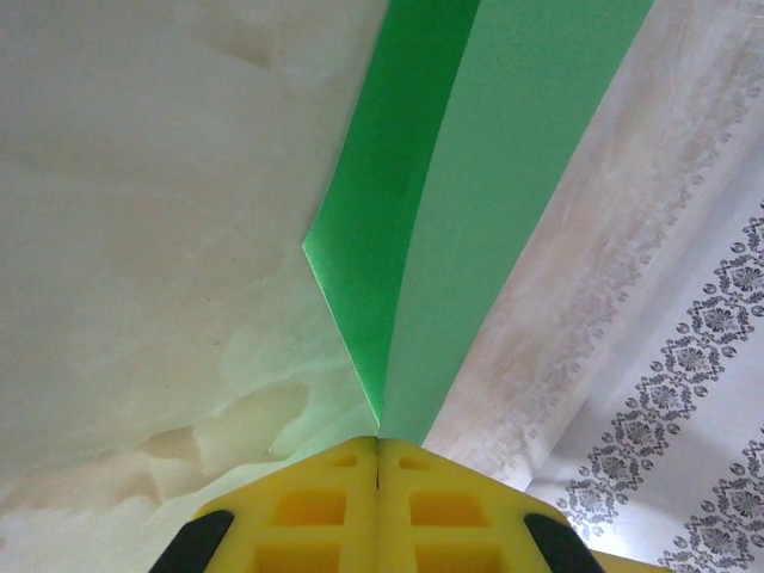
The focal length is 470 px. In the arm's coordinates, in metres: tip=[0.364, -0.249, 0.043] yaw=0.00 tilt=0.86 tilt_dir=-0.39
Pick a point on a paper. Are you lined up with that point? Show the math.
Paper: at (478, 179)
Spot straight below the gripper: (292, 385)
Gap right in the image ≈ 0.060 m
Gap up in the image ≈ 0.030 m
Image right, in the arm's axes = (cos(yaw), sin(yaw)) = (cos(0.00), sin(0.00)) = (1.000, 0.000)
Image up, in the arm's axes = (-sin(yaw), cos(yaw)) = (0.000, 1.000)
Move = gap right × image right + gap up × image up = 0.060 × (1.000, 0.000) + 0.030 × (0.000, 1.000) = (0.060, 0.030) m
Target = tip + move = (0.364, -0.249) + (0.060, 0.030) = (0.424, -0.219) m
Distance to move = √(0.060² + 0.030²) = 0.067 m
Lined up (within 0.02 m)? 0.067 ≥ 0.02, so no
